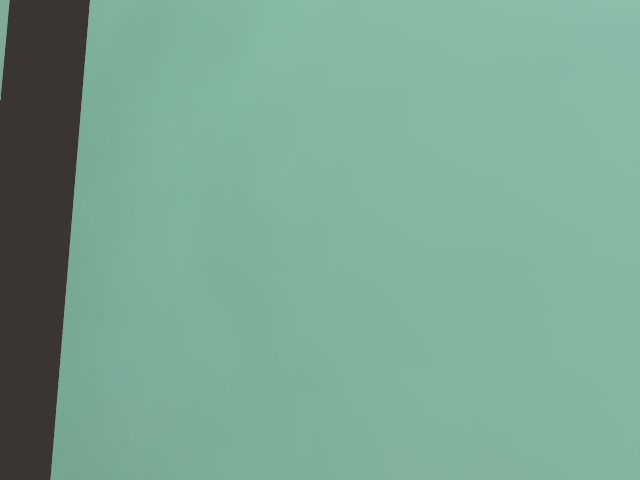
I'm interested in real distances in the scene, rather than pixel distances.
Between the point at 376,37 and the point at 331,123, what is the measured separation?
0.036m

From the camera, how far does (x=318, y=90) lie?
0.203m

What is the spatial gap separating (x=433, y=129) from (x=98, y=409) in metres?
0.220

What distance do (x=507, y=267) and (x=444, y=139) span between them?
48 mm

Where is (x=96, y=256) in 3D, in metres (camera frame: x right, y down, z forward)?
(-0.122, 0.009, 0.276)

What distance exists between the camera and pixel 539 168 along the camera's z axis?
0.155 meters

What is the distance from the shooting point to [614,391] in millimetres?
140

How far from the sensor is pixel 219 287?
0.736ft

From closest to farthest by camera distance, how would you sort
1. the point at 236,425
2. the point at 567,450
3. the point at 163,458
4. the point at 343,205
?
1. the point at 567,450
2. the point at 343,205
3. the point at 236,425
4. the point at 163,458

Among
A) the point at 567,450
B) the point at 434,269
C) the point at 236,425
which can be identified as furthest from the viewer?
the point at 236,425

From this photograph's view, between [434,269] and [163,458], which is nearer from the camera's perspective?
[434,269]

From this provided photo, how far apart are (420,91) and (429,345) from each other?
8.8 cm

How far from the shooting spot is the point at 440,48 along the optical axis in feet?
0.577

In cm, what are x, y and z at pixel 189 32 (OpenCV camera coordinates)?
(-6.4, -10.2, 24.9)

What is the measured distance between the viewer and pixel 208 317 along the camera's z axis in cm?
22.7

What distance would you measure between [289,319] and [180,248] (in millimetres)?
72

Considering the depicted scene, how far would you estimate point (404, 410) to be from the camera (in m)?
0.173

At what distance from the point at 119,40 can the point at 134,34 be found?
0.013 metres

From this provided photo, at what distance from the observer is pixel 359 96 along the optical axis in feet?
0.631

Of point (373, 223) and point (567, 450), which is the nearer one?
point (567, 450)

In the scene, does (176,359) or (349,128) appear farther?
(176,359)

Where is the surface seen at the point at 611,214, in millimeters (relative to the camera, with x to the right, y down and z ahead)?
(83, -7, 144)

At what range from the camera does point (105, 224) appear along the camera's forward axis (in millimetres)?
274
